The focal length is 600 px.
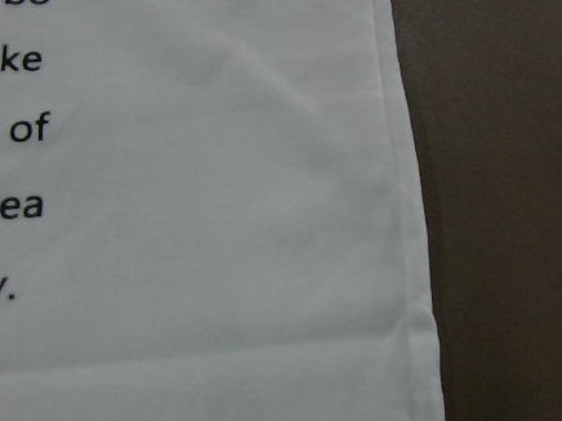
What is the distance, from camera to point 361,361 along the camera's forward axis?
16.1 centimetres

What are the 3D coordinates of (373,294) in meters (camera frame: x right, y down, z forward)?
(0.025, 0.023, 0.165)

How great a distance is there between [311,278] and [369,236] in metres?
0.020

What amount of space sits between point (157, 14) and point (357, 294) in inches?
4.12

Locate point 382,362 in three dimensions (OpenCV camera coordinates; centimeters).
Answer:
(2.7, 4.1, 16.1)

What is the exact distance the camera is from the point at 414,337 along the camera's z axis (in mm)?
162

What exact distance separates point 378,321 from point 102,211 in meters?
0.083

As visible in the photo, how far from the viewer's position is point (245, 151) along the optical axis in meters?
0.174

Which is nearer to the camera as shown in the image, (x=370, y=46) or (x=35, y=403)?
(x=35, y=403)

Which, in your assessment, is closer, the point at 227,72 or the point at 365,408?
the point at 365,408

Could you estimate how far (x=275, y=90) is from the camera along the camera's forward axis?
17.8cm

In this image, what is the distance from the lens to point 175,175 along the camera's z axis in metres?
0.173

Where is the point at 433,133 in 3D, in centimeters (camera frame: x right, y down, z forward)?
(4.6, -2.3, 17.7)

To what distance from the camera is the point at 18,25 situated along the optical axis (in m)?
0.184

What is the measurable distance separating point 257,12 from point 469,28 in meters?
0.068

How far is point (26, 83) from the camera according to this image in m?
0.179

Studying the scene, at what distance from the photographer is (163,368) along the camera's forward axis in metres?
0.162

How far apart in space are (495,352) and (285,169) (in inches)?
3.04

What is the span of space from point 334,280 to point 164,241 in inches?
1.91

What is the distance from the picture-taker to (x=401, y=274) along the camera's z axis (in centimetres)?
16.6
